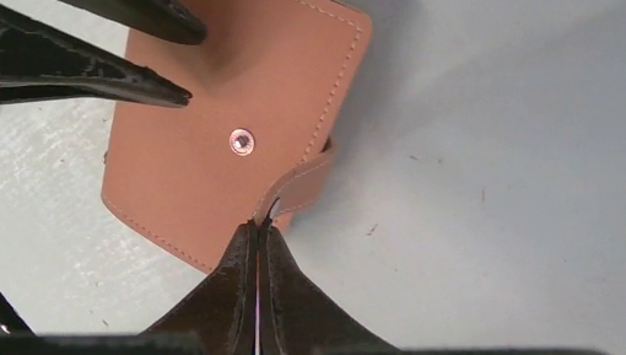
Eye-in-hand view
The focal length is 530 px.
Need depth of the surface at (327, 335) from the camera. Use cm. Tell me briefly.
The camera is 7.6 cm from the surface at (327, 335).
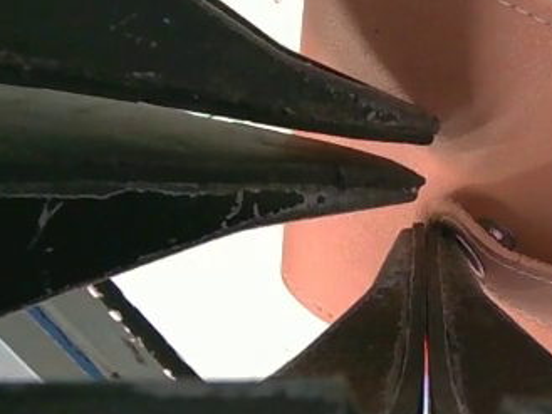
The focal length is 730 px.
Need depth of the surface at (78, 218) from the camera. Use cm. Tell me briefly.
The camera is 7.8 cm from the surface at (78, 218).
